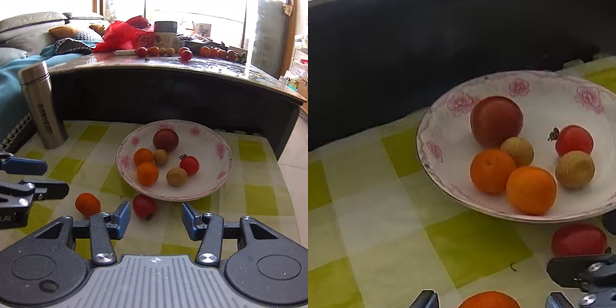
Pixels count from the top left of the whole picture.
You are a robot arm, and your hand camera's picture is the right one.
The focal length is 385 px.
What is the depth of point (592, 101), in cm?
32.9
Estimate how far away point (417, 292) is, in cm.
23.2
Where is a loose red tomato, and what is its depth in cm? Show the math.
Location: (579, 239)
Edge pixels: (551, 241), (606, 238)
Apparent size = sqrt((606 - 551)**2 + (241 - 238)**2) = 55 px
True size ~ 3.5 cm
Depth = focal length * true size / apparent size = 385 * 3.5 / 55 = 24.5 cm
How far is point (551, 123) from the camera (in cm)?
33.3
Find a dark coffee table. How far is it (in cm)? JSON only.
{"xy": [403, 20], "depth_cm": 28.6}
